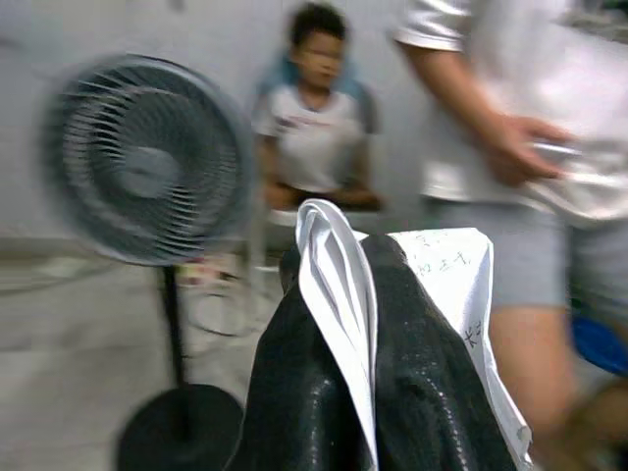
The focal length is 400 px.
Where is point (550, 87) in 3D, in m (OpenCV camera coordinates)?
(0.362, -0.221, 0.600)

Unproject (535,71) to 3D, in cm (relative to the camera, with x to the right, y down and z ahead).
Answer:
(33.8, -24.6, 59.9)

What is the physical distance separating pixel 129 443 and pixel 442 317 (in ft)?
3.181

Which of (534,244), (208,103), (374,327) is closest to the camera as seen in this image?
(374,327)

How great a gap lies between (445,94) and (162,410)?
2.853ft

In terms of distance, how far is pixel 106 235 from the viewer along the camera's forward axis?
20.34 inches

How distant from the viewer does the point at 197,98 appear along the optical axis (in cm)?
48.0

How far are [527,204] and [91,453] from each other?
0.958 m

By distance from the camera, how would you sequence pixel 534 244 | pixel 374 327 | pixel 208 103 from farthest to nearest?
pixel 534 244
pixel 208 103
pixel 374 327

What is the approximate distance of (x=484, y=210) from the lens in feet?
2.064

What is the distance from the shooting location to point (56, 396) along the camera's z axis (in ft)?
3.012

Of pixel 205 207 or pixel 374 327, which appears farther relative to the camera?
pixel 205 207

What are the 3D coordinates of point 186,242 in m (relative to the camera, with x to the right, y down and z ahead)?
(-0.167, 0.012, 0.532)

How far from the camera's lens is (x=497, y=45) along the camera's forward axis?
0.609 m

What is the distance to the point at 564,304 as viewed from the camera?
594 mm

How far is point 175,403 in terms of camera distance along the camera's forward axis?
2.665ft

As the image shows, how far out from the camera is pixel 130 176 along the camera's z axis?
1.614 ft

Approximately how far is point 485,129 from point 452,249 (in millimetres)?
545

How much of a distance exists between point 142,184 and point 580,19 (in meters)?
0.658

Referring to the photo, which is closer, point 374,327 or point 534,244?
point 374,327

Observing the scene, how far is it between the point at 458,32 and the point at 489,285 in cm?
65.7

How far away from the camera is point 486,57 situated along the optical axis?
0.622 meters

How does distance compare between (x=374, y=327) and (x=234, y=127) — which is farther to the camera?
(x=234, y=127)
